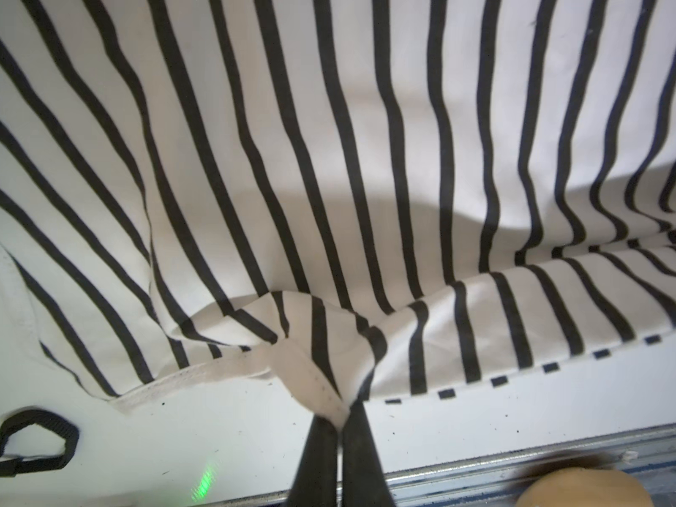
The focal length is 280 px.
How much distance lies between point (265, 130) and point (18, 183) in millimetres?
100

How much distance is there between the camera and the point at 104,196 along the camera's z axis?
0.117 m

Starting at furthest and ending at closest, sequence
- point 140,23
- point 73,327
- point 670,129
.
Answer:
point 73,327 > point 670,129 > point 140,23

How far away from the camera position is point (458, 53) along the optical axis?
0.097m

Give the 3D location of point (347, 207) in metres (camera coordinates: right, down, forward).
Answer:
(0.004, -0.019, 0.123)

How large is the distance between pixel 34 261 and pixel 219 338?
0.289 ft

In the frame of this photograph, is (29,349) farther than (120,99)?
Yes

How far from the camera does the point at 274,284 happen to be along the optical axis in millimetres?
137

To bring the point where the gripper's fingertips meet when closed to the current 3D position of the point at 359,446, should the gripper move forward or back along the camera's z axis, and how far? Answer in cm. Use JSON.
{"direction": "back", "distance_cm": 2.4}

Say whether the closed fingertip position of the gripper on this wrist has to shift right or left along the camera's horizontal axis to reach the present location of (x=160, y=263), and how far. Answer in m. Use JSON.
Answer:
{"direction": "left", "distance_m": 0.079}

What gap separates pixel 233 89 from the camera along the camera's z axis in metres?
0.101

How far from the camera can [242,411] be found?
0.633 ft

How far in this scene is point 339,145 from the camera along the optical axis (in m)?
0.111

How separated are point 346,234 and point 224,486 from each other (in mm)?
245

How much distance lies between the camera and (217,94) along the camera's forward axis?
0.102 meters

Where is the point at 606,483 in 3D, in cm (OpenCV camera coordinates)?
(22.6, 18.1, 23.6)

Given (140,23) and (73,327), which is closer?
(140,23)

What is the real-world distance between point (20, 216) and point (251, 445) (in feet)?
0.623

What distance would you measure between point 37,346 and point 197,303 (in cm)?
9.6

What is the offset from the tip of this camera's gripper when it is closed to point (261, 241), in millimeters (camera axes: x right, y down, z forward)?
(-34, -56, 34)

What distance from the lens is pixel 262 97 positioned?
103mm

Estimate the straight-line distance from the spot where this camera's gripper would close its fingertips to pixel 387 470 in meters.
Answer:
0.206

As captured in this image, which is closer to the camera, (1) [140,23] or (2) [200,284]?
(1) [140,23]

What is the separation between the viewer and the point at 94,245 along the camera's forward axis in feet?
0.415

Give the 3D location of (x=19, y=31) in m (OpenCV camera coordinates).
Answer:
(-0.101, -0.066, 0.090)

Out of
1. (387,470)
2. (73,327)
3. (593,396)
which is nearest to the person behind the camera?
(73,327)

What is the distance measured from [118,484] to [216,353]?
0.178m
